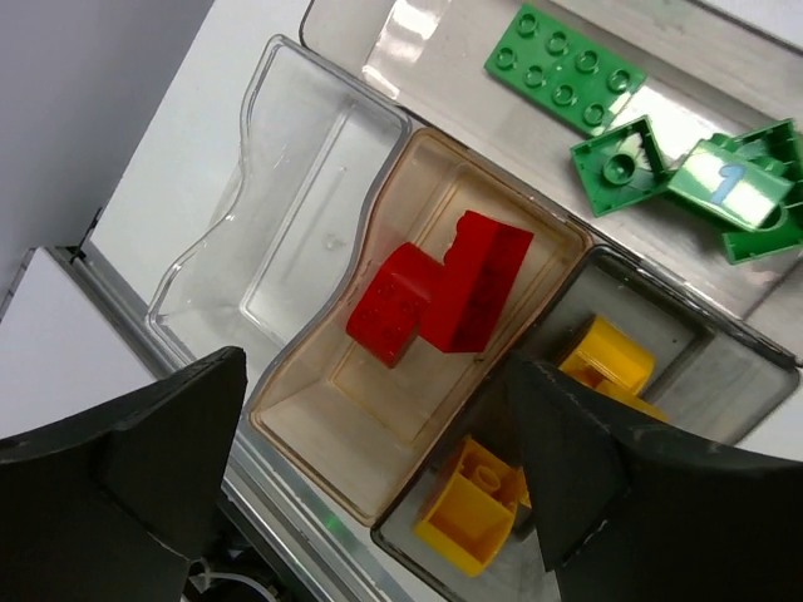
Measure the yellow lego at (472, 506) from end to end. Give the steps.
True size ≈ 5.2 cm
Edge pixels: (441, 554), (502, 462)
Size in pixels = √((502 − 441)² + (554 − 462)²) = 110 px
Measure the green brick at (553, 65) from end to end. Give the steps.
True size ≈ 6.2 cm
Edge pixels: (503, 35), (621, 107)
Size in pixels = √((621 − 503)² + (107 − 35)²) = 138 px
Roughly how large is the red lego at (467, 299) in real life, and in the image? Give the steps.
True size ≈ 6.3 cm
Edge pixels: (447, 351), (498, 222)
Size in pixels = √((498 − 447)² + (351 − 222)²) = 139 px
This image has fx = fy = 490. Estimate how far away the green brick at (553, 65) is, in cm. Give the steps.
Distance from the camera = focal length × true size ÷ size in pixels = 490 × 6.2 ÷ 138 = 22.0 cm
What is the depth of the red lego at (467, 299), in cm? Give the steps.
Distance from the camera = focal length × true size ÷ size in pixels = 490 × 6.3 ÷ 139 = 22.2 cm
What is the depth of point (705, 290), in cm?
21.8
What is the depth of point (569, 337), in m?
0.24
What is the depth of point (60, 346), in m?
0.38
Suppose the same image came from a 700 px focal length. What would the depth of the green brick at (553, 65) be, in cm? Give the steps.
Distance from the camera = focal length × true size ÷ size in pixels = 700 × 6.2 ÷ 138 = 31.4 cm
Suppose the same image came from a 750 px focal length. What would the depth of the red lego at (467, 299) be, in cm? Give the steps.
Distance from the camera = focal length × true size ÷ size in pixels = 750 × 6.3 ÷ 139 = 34.0 cm
